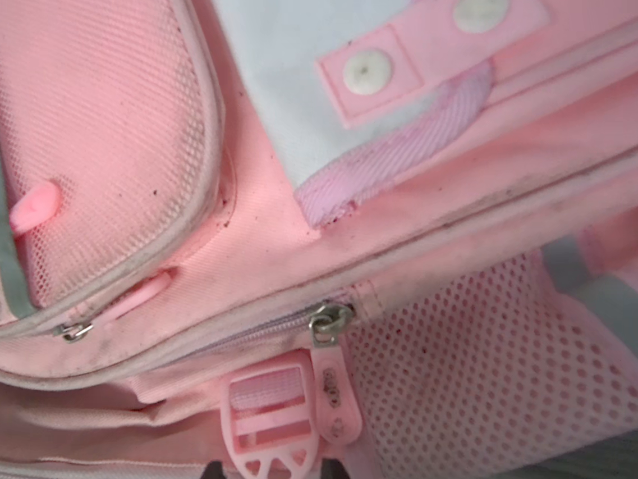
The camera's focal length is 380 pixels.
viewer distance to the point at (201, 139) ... 10.7 cm.
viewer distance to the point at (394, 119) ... 10.4 cm.
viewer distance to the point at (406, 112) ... 10.4 cm.
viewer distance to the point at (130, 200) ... 11.3 cm.
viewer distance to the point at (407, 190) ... 10.9 cm.
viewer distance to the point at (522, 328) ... 11.0 cm.
